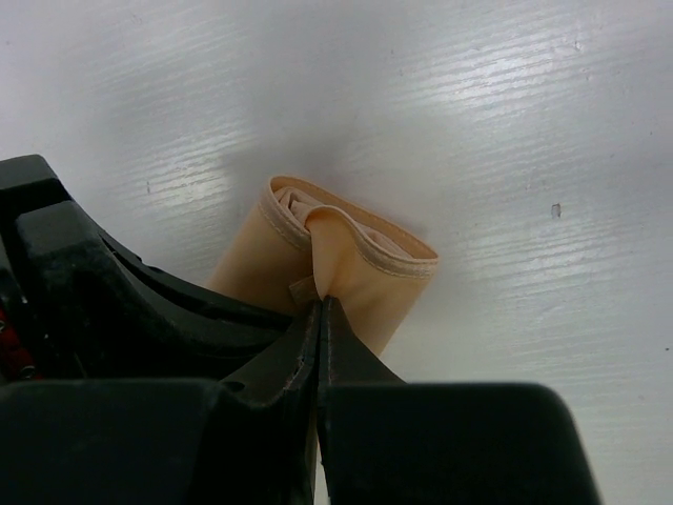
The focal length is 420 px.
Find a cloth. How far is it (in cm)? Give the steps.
Position in the image: (307, 244)
Edges: (243, 227), (409, 309)
Size in the image = √((409 − 243)² + (309 − 227)²) = 185 px
Physical size ≈ 6.8 cm
Depth = focal length × physical size ÷ size in the image = 420 × 6.8 ÷ 185 = 15.4 cm
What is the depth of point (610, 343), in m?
0.158
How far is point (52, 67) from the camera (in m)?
0.173
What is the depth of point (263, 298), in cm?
15.6
